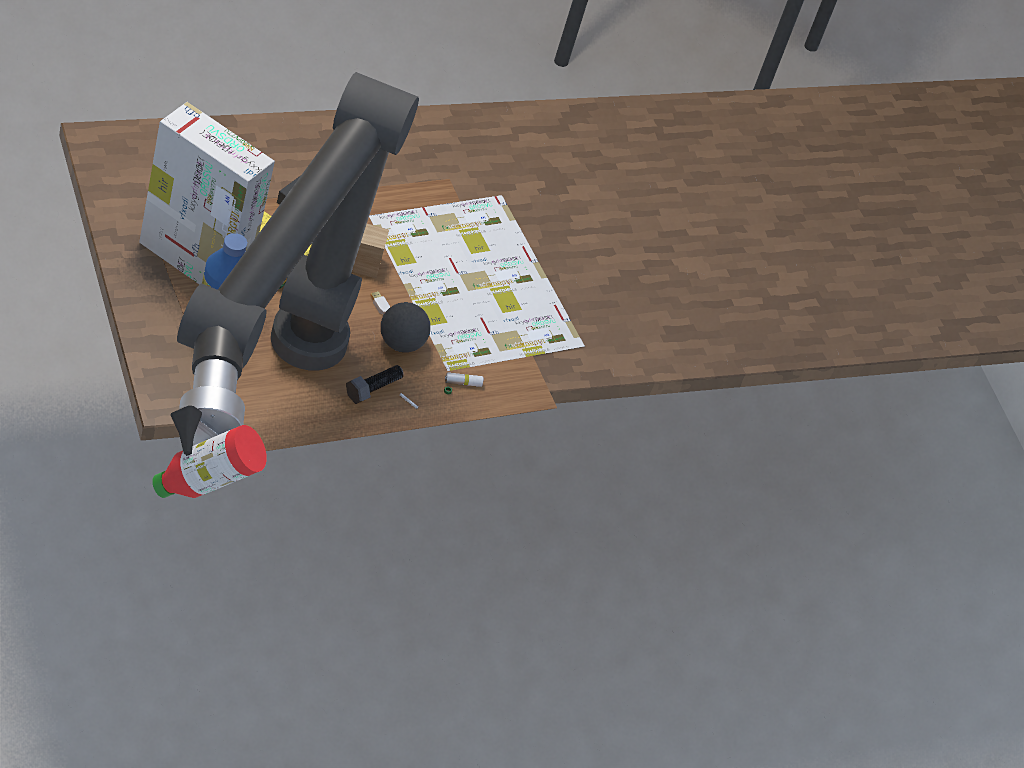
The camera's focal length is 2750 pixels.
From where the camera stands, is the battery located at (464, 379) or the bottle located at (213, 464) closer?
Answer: bottle
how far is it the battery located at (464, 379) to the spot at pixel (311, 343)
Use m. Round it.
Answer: 0.2
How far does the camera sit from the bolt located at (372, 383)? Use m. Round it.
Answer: 3.6
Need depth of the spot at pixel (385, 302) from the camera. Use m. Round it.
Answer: 3.8
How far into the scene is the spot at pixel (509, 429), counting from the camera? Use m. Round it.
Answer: 4.6
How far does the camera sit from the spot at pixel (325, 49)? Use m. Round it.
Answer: 5.1
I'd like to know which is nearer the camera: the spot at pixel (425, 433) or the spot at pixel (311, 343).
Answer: spot at pixel (311, 343)
